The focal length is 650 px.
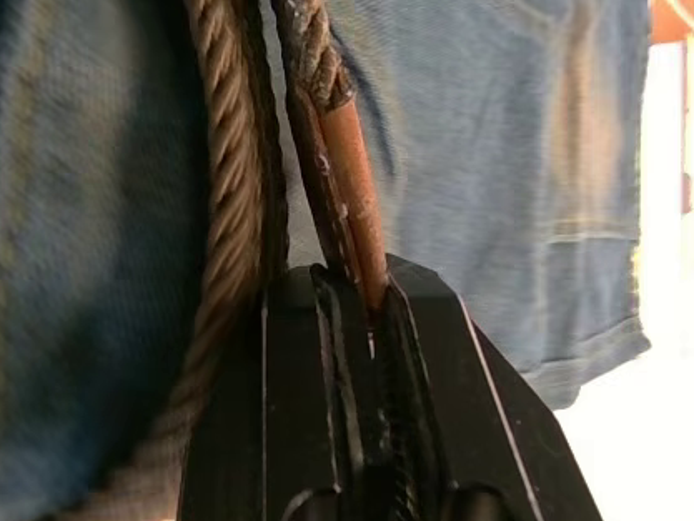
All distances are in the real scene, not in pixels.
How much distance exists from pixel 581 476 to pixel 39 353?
0.060 meters

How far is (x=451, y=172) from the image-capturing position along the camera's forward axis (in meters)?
0.206

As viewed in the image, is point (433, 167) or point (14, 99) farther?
point (433, 167)

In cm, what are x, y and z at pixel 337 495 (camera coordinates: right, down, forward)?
(-0.1, 2.0, 5.7)

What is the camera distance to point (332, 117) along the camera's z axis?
77 mm

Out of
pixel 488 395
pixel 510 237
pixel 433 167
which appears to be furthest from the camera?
pixel 510 237

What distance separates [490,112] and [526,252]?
0.217 ft

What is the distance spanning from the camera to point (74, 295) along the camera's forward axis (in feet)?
0.256

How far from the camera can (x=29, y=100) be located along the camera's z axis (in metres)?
0.073

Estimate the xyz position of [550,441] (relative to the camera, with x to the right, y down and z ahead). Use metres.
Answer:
(0.019, 0.017, 0.063)

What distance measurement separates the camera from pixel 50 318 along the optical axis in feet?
0.248

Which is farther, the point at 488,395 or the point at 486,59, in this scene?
the point at 486,59

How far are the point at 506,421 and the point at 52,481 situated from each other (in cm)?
5.0

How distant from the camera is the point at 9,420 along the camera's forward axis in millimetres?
71

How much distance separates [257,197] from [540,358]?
0.240 m

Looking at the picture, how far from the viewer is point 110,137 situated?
8.2 cm

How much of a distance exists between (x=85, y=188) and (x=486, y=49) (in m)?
0.162

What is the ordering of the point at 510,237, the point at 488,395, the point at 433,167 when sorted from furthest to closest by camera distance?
the point at 510,237, the point at 433,167, the point at 488,395

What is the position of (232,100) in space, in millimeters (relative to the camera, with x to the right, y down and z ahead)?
(-14, -20, 79)

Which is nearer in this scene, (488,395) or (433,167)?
(488,395)

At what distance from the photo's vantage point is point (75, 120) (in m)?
0.078

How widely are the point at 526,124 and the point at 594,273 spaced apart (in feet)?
0.401

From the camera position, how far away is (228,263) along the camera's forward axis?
0.078 metres
